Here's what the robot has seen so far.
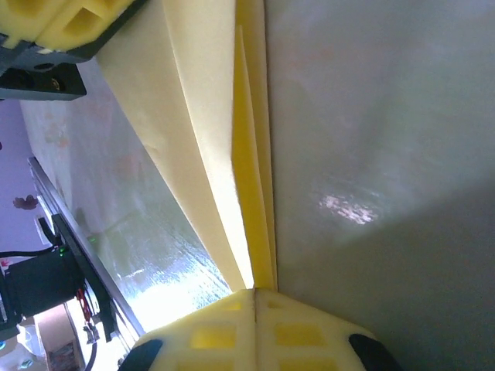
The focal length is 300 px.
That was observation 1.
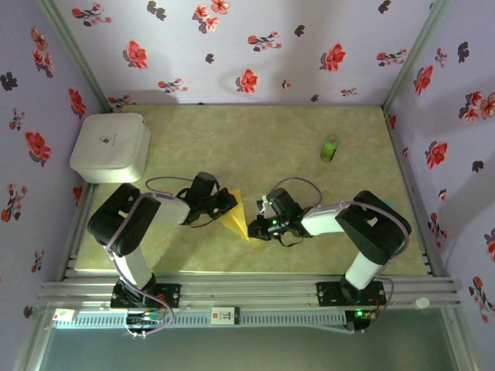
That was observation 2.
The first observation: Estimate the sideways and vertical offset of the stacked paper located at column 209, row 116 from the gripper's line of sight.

Left by 13 millimetres, then up by 54 millimetres

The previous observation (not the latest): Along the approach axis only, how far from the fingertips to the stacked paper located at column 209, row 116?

17 millimetres

